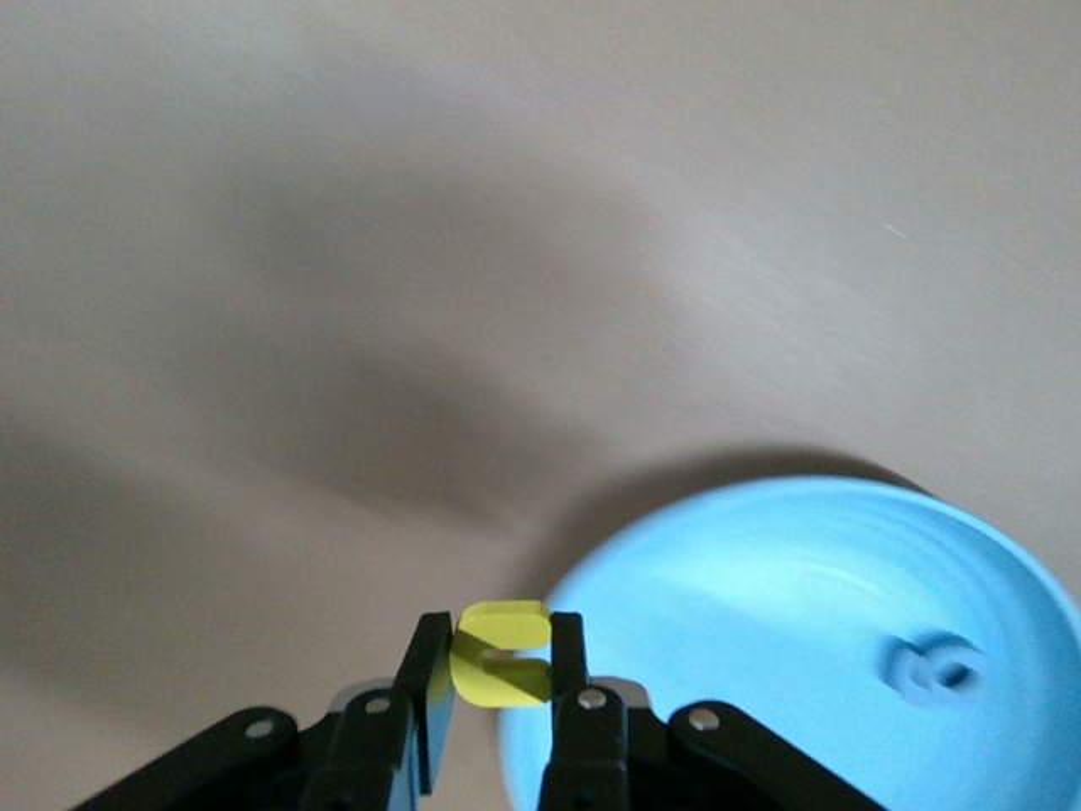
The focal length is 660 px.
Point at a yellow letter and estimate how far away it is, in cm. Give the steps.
Position in the image: (490, 680)
Endpoints: (499, 602), (499, 707)
Apparent span = 707 - 602 = 105 px
Real span ≈ 2.3 cm
Depth = focal length × real span / apparent span = 660 × 2.3 / 105 = 14.5 cm
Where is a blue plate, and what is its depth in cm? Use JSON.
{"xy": [857, 612], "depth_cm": 22.8}
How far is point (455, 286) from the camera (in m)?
0.215
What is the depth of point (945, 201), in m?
0.200
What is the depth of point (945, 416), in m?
0.215
